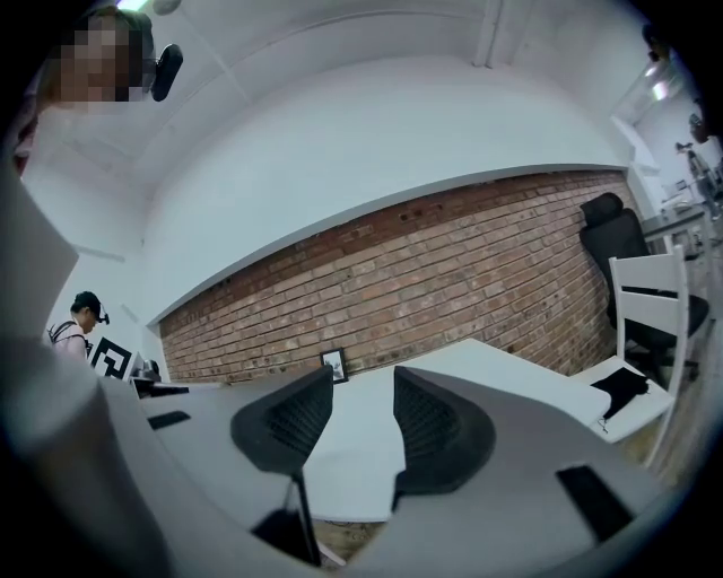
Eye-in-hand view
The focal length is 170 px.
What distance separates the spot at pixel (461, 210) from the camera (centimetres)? about 72.9 cm
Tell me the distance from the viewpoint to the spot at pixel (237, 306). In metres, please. about 0.865 m
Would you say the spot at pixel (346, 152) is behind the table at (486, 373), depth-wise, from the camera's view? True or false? true
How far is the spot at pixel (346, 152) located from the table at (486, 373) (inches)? about 40.8 in
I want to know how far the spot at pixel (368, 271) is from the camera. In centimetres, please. about 76.7 cm
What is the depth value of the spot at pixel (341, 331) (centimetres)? about 75.3 cm
